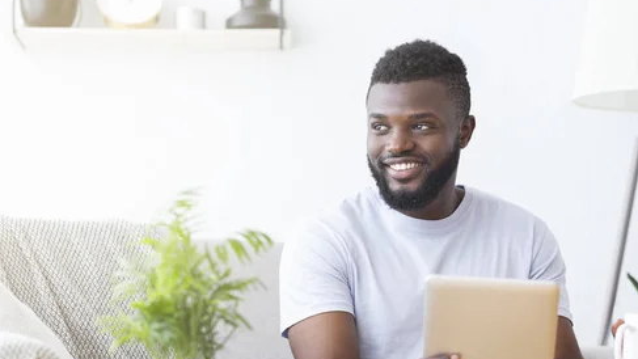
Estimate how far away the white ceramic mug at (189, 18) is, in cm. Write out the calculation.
Edge pixels: (176, 18), (205, 18)
Real span ≈ 8.6 cm
Apparent span = 205 - 176 = 29 px
Focal length ≈ 1130 px
Depth = focal length · real span / apparent span = 1130 · 8.6 / 29 = 335.1 cm
